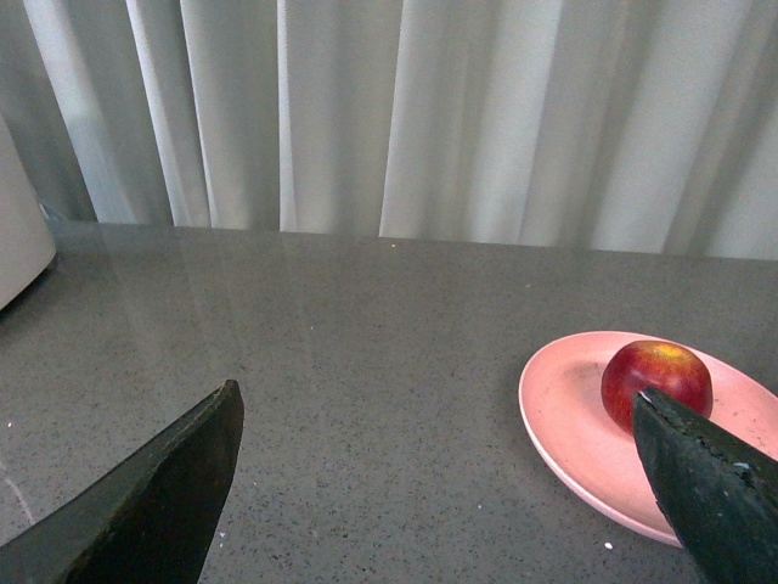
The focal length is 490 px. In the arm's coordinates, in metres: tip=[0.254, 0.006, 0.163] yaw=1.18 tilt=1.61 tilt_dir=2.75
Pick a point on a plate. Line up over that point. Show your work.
Plate: pixel (571, 415)
Where the gripper would land: below the image
Gap right in the image ≈ 0.158 m
Gap up in the image ≈ 0.242 m
Image right, in the arm's axes = (cos(yaw), sin(yaw)) = (cos(1.18), sin(1.18)) = (0.381, 0.925)
Image up, in the arm's axes = (-sin(yaw), cos(yaw)) = (-0.925, 0.381)
Move = gap right × image right + gap up × image up = 0.158 × (0.381, 0.925) + 0.242 × (-0.925, 0.381) = (-0.164, 0.238) m
Goal = tip + move = (0.254, 0.006) + (-0.164, 0.238) = (0.090, 0.244) m
Length of the move = √((-0.164)² + 0.238²) = 0.289 m
Lined up before moving (within 0.02 m)? 0.289 ≥ 0.02, so no
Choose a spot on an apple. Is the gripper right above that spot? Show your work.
Apple: pixel (657, 376)
Where the gripper would land: below the image
Gap right in the image ≈ 0.201 m
Gap up in the image ≈ 0.216 m
Image right, in the arm's axes = (cos(yaw), sin(yaw)) = (cos(1.18), sin(1.18)) = (0.381, 0.925)
Image up, in the arm's axes = (-sin(yaw), cos(yaw)) = (-0.925, 0.381)
Move = gap right × image right + gap up × image up = 0.201 × (0.381, 0.925) + 0.216 × (-0.925, 0.381) = (-0.123, 0.268) m
Goal = tip + move = (0.254, 0.006) + (-0.123, 0.268) = (0.131, 0.274) m
Length of the move = √((-0.123)² + 0.268²) = 0.295 m
Lined up (within 0.02 m)? 0.295 ≥ 0.02, so no
